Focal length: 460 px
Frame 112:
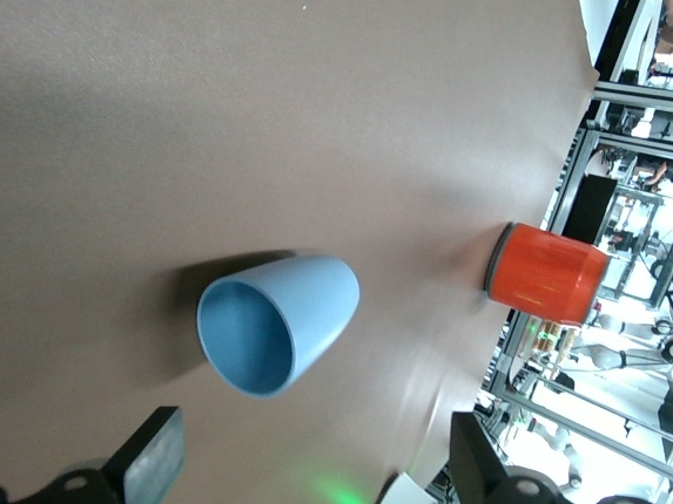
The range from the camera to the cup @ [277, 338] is 322 millimeters.
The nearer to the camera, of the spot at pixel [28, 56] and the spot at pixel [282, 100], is the spot at pixel [28, 56].
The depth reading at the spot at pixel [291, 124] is 308 millimeters.
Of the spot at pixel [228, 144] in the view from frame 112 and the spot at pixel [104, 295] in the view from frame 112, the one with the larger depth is the spot at pixel [228, 144] in the view from frame 112.
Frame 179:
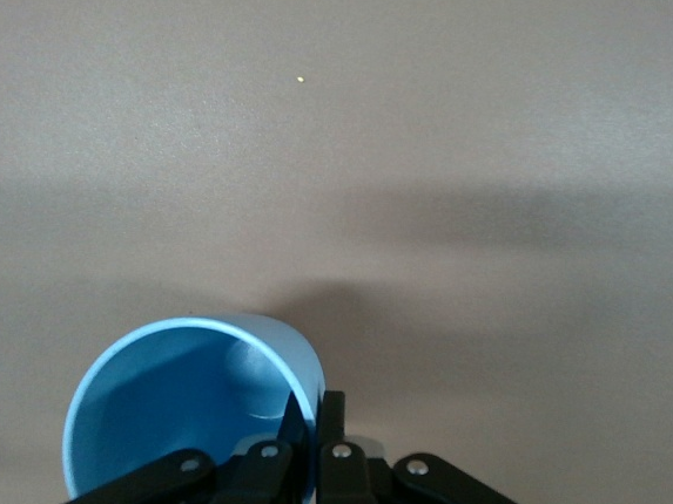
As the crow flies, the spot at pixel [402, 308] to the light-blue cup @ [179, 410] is 119 millimeters.
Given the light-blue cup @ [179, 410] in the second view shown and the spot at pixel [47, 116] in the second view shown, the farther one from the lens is the spot at pixel [47, 116] in the second view shown.
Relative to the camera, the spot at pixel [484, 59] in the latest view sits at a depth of 220 millimeters.
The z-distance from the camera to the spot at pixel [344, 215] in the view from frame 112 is 402 millimeters.
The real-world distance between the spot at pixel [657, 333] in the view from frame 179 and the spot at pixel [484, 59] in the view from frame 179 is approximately 172 millimeters.
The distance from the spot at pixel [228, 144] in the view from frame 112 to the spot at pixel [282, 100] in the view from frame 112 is 51 millimeters.
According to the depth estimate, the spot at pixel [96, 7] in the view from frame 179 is 222 millimeters from the camera.
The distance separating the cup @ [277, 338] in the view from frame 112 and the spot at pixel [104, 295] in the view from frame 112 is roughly 124 millimeters.
